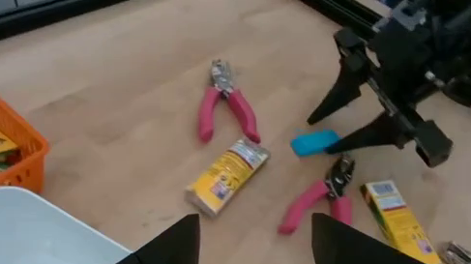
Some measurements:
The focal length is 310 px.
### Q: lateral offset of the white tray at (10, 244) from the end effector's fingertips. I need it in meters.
0.163 meters left.

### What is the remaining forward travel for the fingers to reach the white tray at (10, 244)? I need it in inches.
Roughly 3.6 inches.

